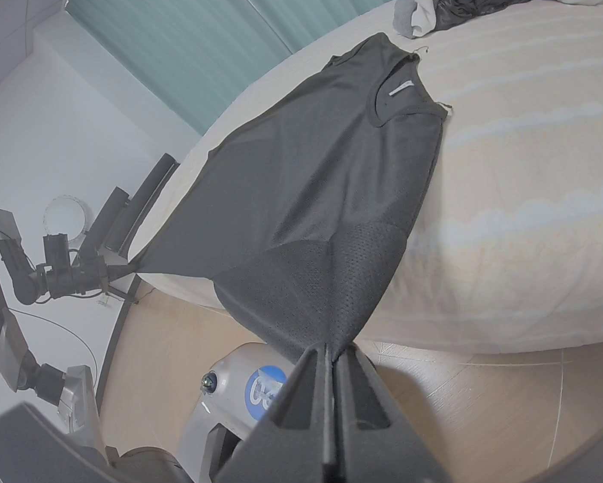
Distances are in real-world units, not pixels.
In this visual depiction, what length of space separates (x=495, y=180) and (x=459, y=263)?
0.06 m

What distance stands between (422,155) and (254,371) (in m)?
0.42

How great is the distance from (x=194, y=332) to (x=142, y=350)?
86.4 centimetres

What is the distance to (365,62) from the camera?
1.008ft

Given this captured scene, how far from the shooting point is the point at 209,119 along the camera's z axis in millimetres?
2219

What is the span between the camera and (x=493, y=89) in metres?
0.13

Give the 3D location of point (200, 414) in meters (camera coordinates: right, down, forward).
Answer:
(-0.236, 0.389, 0.415)

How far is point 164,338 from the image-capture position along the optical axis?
1.29 metres

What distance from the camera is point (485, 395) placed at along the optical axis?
298 millimetres

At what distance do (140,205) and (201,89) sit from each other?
133.2 centimetres

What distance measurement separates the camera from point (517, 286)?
9.5 centimetres

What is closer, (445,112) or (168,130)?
(445,112)

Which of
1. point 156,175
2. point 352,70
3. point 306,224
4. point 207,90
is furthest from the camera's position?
point 156,175

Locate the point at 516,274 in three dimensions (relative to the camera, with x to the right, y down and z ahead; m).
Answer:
(0.123, 0.022, 0.093)

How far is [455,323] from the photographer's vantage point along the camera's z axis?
150mm

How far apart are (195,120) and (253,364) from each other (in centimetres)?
272.8

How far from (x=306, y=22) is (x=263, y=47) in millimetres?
402

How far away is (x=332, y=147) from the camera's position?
0.706 ft

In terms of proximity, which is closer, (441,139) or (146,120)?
(441,139)

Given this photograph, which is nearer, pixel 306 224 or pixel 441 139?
pixel 441 139

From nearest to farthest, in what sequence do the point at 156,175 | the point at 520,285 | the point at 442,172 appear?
the point at 520,285, the point at 442,172, the point at 156,175

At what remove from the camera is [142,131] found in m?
2.00

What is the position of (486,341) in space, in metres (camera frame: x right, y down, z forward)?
(0.169, 0.097, 0.156)
